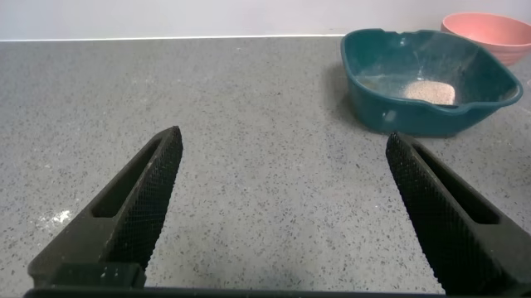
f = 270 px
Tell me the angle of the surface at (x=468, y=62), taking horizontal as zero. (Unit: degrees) 78
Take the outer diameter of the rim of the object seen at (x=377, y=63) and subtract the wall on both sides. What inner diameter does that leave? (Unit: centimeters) 21
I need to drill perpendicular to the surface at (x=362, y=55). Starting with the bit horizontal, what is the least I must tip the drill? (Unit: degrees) 21
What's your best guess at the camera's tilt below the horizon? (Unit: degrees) 46
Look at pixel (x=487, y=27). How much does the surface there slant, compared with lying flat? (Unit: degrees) 60
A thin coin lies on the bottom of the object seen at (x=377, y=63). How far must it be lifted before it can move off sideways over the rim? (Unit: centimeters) 7
